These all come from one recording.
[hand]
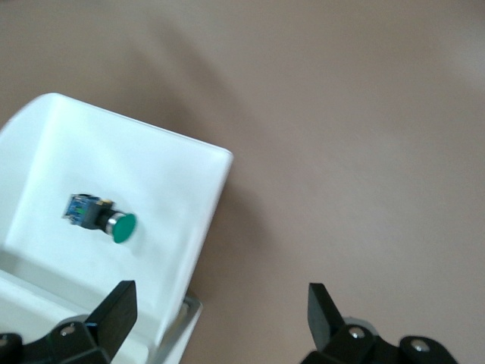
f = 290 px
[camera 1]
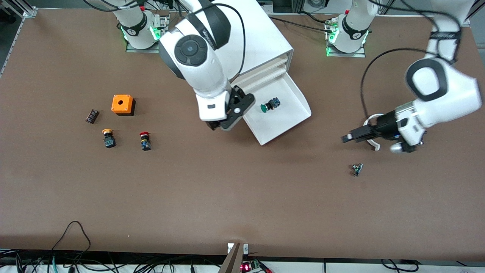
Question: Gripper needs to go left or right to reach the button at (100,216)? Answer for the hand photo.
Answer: Left, no doubt.

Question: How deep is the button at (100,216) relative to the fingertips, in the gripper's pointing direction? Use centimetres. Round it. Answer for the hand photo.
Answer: About 19 centimetres along the axis.

